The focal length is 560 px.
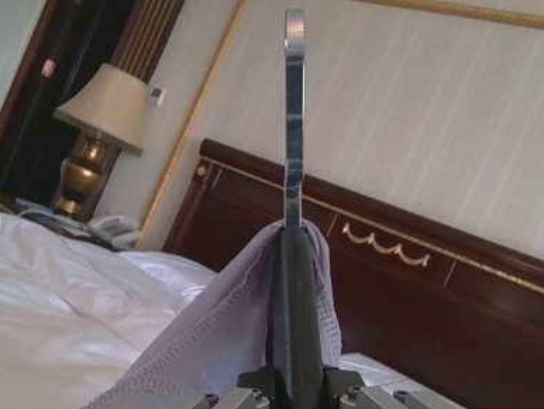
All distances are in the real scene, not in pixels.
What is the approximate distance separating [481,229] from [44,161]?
9.468ft

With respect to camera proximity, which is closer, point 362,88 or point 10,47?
point 362,88

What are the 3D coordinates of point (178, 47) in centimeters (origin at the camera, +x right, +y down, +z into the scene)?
(-48.0, -79.9, 291.6)

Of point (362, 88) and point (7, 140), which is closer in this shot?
point (362, 88)

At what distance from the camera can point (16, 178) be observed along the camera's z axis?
3.649 metres

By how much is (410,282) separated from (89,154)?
1.621 meters

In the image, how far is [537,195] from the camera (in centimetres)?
188.2

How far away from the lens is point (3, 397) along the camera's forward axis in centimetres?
70.0

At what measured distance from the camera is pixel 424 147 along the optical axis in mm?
2119

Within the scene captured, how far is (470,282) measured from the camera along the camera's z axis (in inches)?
73.09

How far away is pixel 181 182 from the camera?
8.773 ft

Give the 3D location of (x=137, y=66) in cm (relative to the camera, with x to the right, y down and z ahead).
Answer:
(-71.5, -72.5, 301.4)

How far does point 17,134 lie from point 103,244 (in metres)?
1.753

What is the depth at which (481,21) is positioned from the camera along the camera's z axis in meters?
2.139

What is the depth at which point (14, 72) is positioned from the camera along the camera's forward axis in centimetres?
362.8

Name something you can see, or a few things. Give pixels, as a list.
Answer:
- hook [295,121]

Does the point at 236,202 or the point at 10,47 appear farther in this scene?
the point at 10,47

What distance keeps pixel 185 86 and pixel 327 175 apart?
960mm
